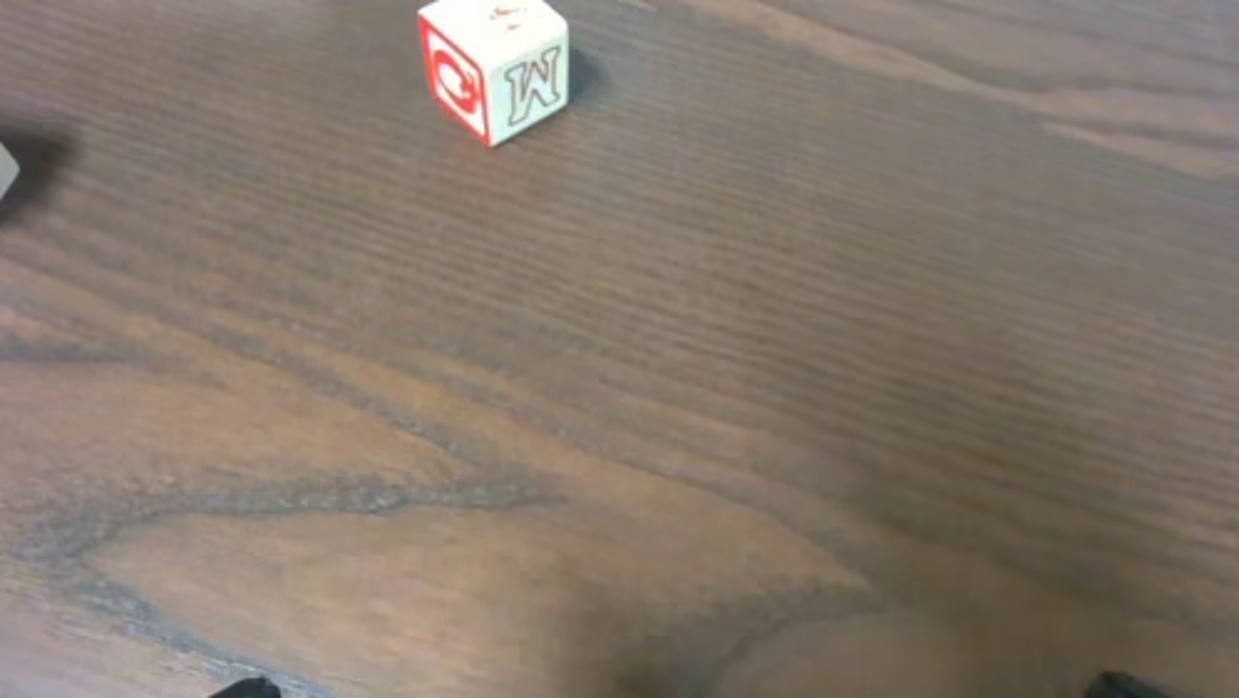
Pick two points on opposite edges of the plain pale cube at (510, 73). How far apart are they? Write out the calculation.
Real span ~ 4.0 cm
Endpoints: (428, 73), (567, 73)
Span in the image = 567 - 428 = 139 px
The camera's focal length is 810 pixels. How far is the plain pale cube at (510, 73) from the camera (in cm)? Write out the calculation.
Distance = focal length * real span / span in the image = 810 * 4.0 / 139 = 23.3 cm
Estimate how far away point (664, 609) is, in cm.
18.5
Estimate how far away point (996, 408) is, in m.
0.22
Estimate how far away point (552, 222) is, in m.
0.23
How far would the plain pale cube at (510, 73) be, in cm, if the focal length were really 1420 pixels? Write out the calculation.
Distance = focal length * real span / span in the image = 1420 * 4.0 / 139 = 40.9 cm
